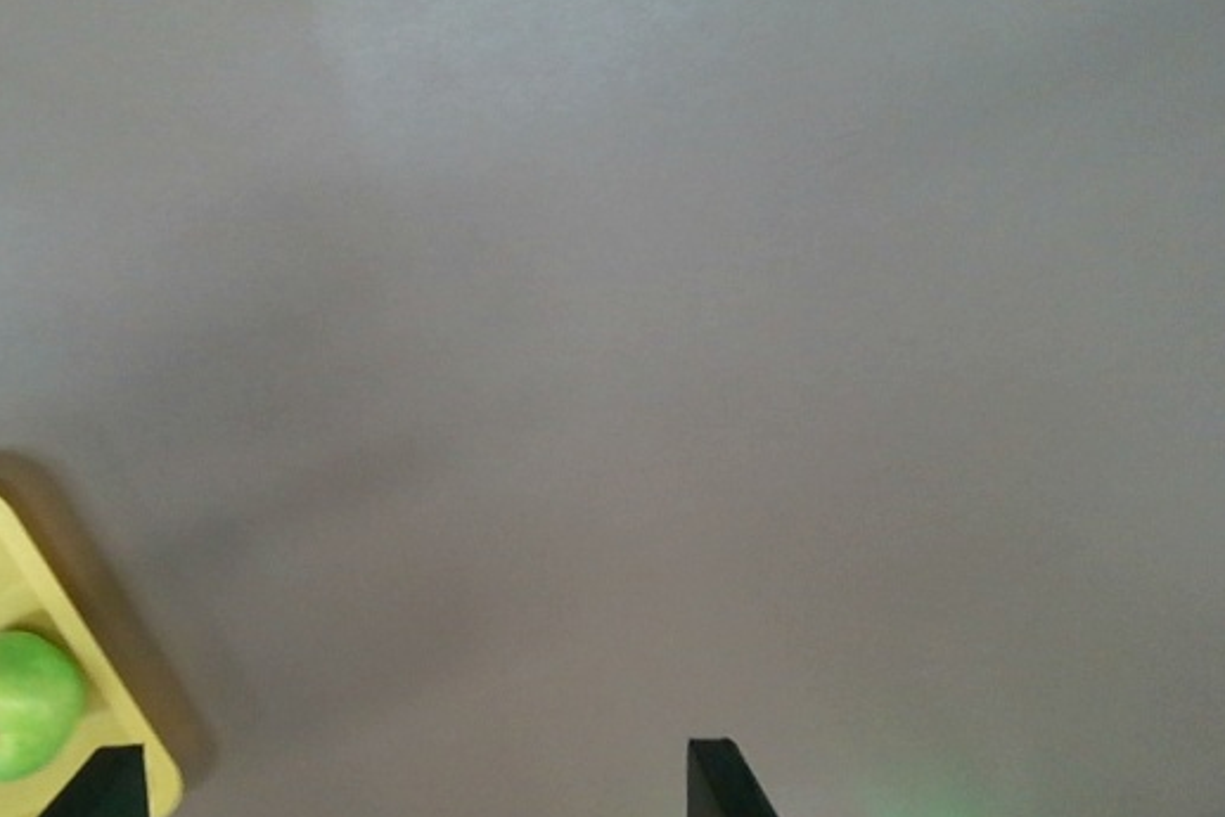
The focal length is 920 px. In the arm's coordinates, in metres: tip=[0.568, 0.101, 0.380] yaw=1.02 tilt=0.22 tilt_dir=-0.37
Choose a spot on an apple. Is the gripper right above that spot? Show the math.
Apple: pixel (3, 706)
Where the gripper would land: (426, 314)
Gap right in the picture ≈ -0.242 m
Gap up in the picture ≈ -0.200 m
Picture right, in the arm's axes = (cos(yaw), sin(yaw)) = (cos(1.02), sin(1.02)) = (0.523, 0.852)
Picture up, in the arm's axes = (-sin(yaw), cos(yaw)) = (-0.852, 0.523)
Move = gap right · picture right + gap up · picture up = -0.242 · (0.523, 0.852) + (-0.200) · (-0.852, 0.523) = (0.044, -0.311) m
New position = tip + move = (0.568, 0.101) + (0.044, -0.311) = (0.612, -0.210) m
Distance to move = √(0.044² + (-0.311)²) = 0.314 m
Lined up (within 0.02 m)? 0.314 ≥ 0.02, so no
